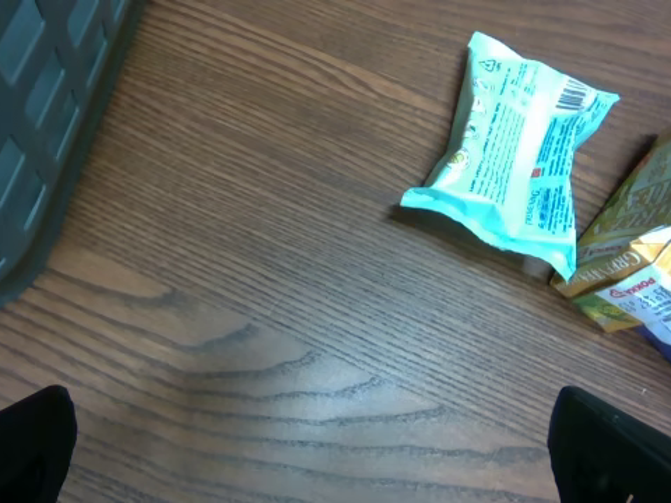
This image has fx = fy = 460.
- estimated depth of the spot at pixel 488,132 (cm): 23.0
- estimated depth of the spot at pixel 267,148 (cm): 23.8
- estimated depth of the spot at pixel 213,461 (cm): 18.4
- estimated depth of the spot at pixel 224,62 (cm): 25.3
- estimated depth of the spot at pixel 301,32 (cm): 26.9
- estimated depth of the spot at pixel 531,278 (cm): 23.7
